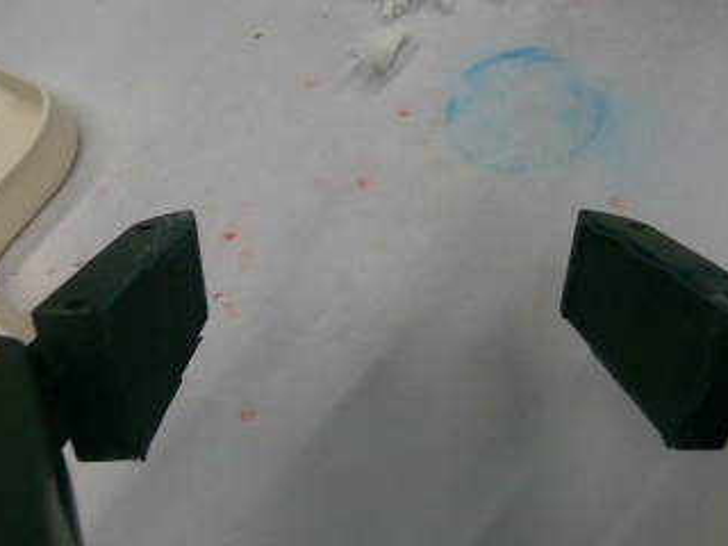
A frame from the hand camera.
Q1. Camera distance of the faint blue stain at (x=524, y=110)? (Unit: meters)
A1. Around 0.149 m.

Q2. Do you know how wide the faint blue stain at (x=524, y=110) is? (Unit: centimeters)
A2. Around 4.5 cm.

